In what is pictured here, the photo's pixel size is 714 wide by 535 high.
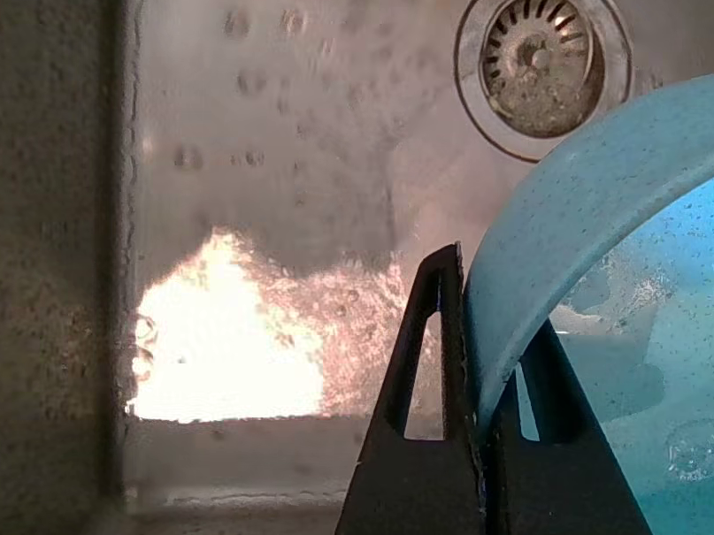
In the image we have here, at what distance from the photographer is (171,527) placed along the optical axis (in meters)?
0.311

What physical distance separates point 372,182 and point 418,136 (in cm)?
3.9

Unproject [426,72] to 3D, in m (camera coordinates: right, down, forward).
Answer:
(0.042, -0.115, 0.343)

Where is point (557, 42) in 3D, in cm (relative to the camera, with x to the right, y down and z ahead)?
(12.6, -14.1, 35.7)

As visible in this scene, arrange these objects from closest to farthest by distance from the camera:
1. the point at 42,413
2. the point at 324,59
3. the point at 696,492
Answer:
the point at 696,492 < the point at 42,413 < the point at 324,59

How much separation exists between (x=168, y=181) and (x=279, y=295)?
0.279 ft

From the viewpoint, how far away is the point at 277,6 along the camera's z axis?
1.082 ft

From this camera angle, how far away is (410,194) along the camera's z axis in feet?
1.123

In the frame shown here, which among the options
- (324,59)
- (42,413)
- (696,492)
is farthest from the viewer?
(324,59)

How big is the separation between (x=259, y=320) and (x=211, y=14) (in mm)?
168

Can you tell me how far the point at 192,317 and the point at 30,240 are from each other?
108 millimetres

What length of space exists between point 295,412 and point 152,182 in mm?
149

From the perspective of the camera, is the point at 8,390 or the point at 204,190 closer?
the point at 8,390

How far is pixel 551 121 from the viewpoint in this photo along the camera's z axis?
0.356 m

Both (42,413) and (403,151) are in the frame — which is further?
(403,151)

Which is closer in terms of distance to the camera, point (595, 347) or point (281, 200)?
point (595, 347)

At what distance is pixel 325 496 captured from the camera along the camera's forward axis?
0.336 m

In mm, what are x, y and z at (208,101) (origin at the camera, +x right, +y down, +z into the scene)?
(-80, -90, 325)

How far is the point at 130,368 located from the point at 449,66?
25.0 centimetres

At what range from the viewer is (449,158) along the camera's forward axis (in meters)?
0.345

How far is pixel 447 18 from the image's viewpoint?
1.132 feet

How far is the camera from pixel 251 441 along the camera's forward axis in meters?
0.331

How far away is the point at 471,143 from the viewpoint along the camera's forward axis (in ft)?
1.139
